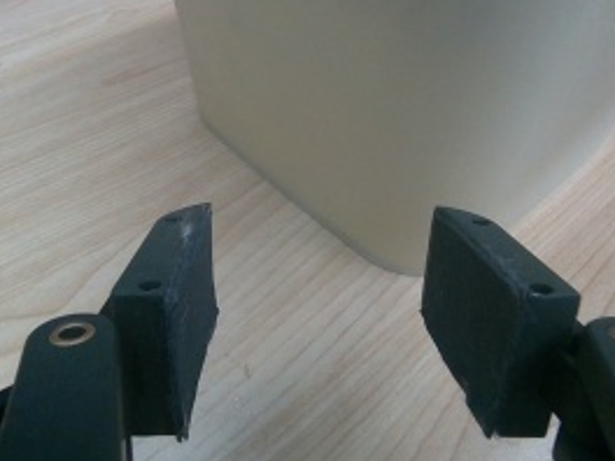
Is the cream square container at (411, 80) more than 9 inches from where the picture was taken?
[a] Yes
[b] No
[b]
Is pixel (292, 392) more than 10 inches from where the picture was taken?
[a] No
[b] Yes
[a]
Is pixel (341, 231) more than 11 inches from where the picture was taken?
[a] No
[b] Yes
[a]
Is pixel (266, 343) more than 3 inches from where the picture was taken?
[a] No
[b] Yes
[b]
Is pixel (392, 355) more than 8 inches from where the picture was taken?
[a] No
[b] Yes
[a]
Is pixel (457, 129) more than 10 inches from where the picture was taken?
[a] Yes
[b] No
[b]
